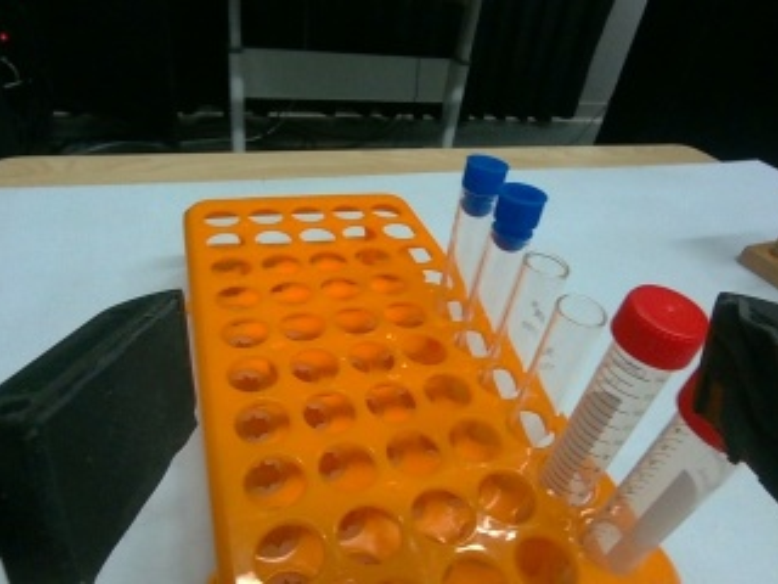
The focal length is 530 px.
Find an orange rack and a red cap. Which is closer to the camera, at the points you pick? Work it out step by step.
Orange rack: at (373, 468), depth ≈ 16.8 cm
Red cap: at (660, 322), depth ≈ 12.7 cm
Compare the depths: 12.7 < 16.8
Answer: red cap
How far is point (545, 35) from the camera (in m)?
2.341
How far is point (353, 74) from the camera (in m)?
1.741
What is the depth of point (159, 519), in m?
0.193
